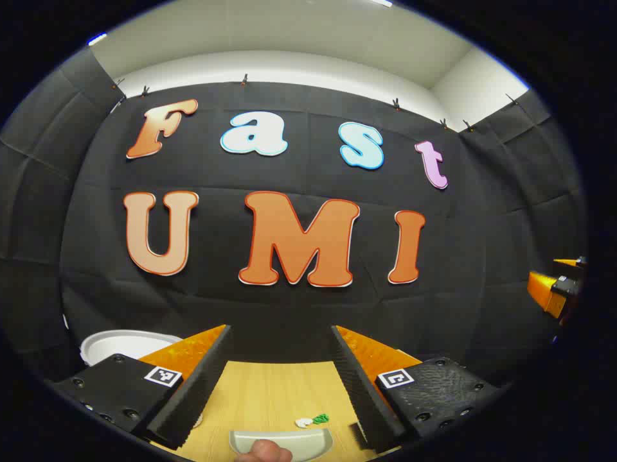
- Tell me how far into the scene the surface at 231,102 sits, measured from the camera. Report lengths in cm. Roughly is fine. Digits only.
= 63
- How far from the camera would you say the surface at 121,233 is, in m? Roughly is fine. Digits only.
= 0.51
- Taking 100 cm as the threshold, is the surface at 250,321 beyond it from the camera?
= No.
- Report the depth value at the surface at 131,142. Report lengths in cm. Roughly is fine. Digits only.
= 52
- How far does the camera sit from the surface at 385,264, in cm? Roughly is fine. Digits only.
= 72
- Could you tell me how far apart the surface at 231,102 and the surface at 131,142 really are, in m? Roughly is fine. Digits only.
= 0.46
